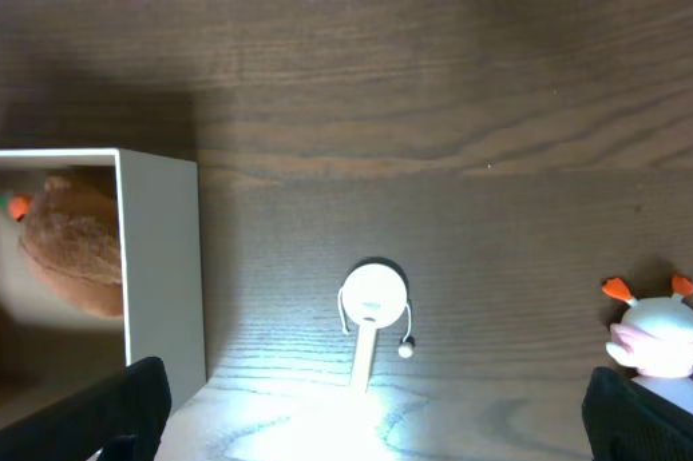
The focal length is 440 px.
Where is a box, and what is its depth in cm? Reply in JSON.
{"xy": [34, 349], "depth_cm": 36.8}
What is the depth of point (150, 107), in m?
0.351
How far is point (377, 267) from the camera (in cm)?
34.2
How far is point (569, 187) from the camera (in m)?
0.330
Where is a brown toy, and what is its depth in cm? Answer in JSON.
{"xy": [70, 215], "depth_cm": 28.1}
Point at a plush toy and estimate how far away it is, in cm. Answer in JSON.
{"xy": [664, 341], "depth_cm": 29.5}
